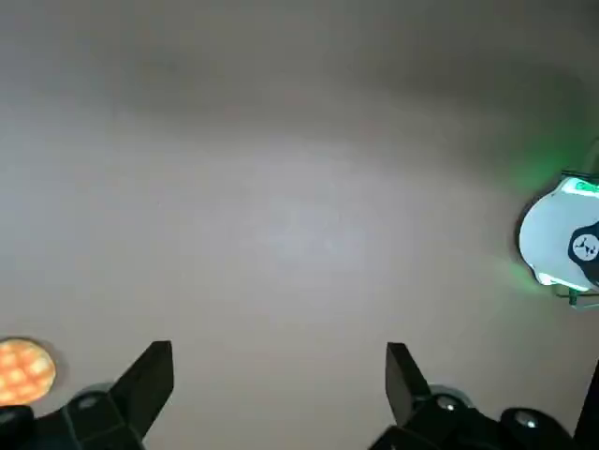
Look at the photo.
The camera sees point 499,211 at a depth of 23.8 in.
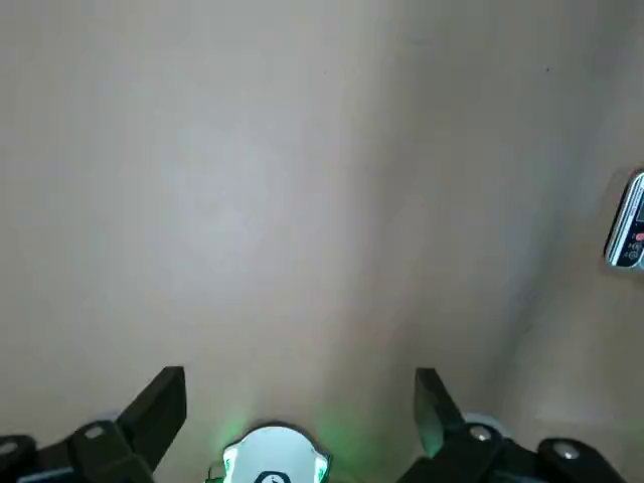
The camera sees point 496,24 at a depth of 19.9 in.
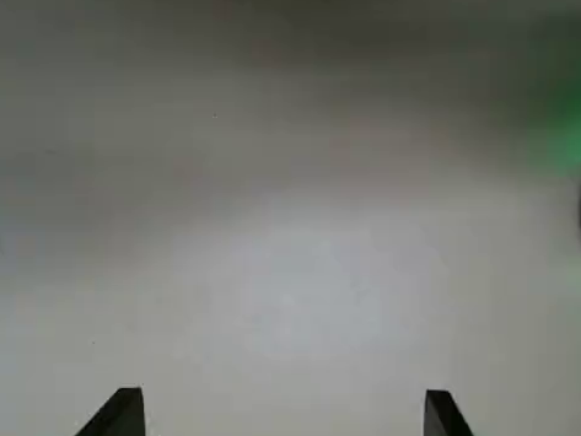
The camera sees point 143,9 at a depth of 18.3 in.
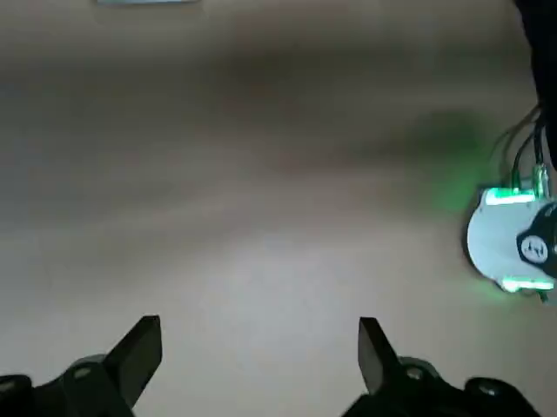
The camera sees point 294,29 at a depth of 21.2 in.
